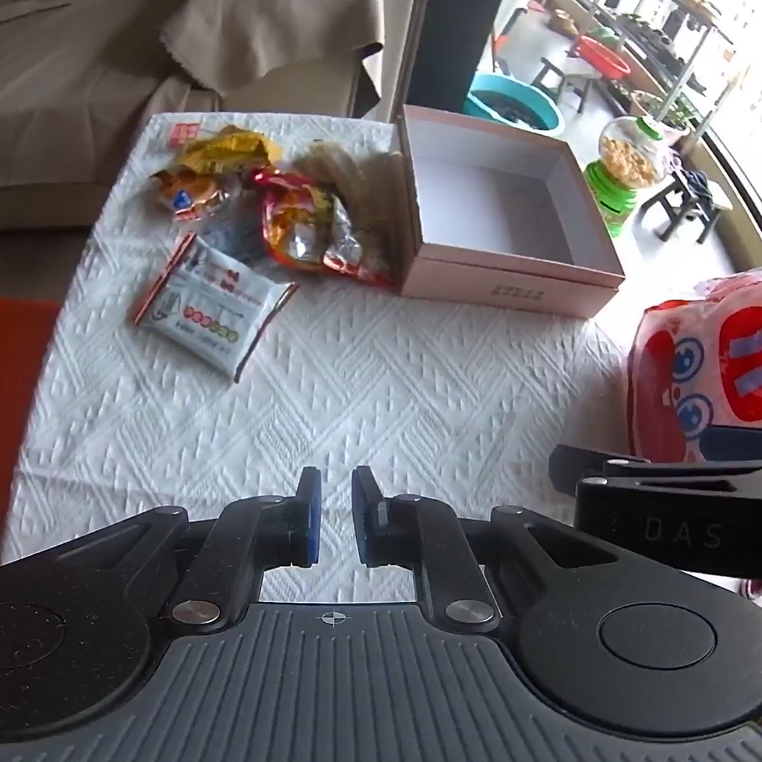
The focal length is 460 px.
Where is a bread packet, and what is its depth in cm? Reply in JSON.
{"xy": [211, 304], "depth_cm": 34.2}
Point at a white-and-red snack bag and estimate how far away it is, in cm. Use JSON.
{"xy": [725, 377], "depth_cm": 24.8}
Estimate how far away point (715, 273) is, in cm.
134.1
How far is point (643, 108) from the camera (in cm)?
160.5
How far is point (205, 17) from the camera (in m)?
0.535
